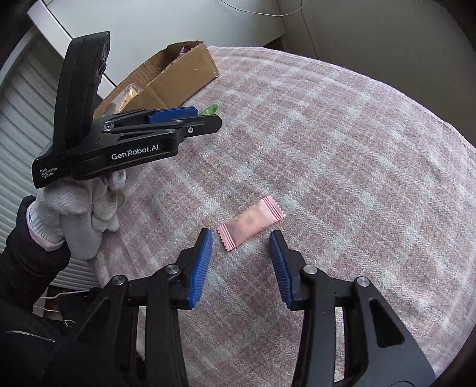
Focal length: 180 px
Input: Sorting the image centre and the checked pinkish cloth at pixel (372, 182) by x descending, which comes first, the object or the centre?
Output: the object
Input: If you ran np.fliplr on the photo, which side would the checked pinkish cloth at pixel (372, 182) appear on, left or right?
Output: left
